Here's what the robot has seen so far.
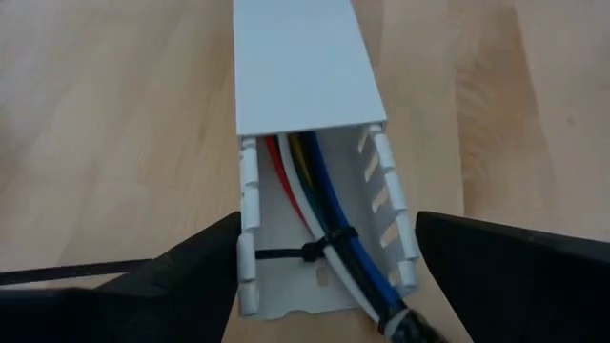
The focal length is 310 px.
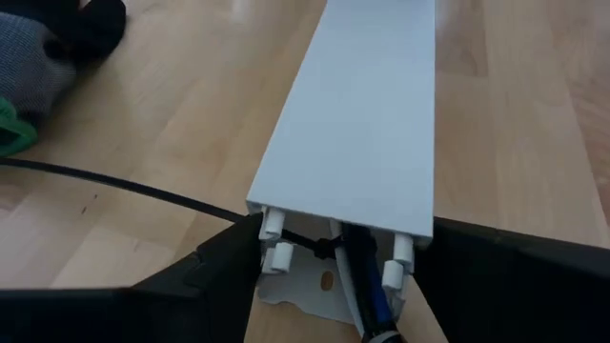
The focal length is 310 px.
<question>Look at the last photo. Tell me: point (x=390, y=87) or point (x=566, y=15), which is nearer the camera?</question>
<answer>point (x=390, y=87)</answer>
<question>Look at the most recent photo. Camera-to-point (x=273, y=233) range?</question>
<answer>Looks like 88 mm.</answer>
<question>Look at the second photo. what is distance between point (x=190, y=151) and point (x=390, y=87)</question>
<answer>Roughly 108 mm in a straight line.</answer>
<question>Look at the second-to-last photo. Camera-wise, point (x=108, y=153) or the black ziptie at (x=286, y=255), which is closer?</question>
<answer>The black ziptie at (x=286, y=255) is nearer the lens.</answer>
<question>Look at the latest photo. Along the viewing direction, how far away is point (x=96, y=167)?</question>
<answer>Approximately 161 mm.</answer>
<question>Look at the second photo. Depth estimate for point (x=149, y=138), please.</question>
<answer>Depth: 171 mm.</answer>
